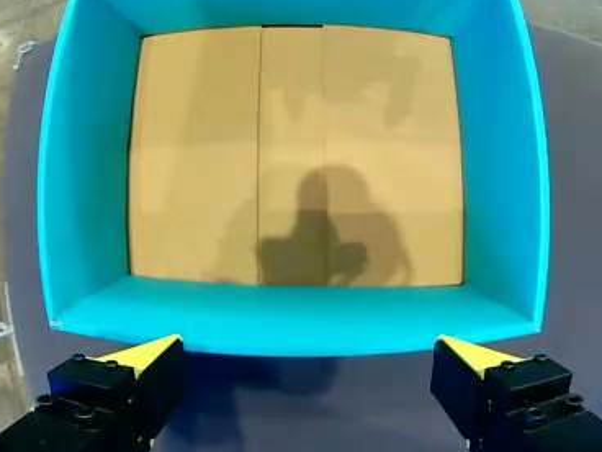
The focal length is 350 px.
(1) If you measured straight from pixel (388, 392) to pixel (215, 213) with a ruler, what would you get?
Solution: Estimated: 270 millimeters.
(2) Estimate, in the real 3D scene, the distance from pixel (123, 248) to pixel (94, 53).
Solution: Looks like 200 millimeters.
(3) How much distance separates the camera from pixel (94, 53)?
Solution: I'd estimate 247 millimeters.
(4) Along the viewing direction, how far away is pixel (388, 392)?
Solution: 348 millimeters.
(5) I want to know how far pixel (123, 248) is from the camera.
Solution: Maybe 334 millimeters.
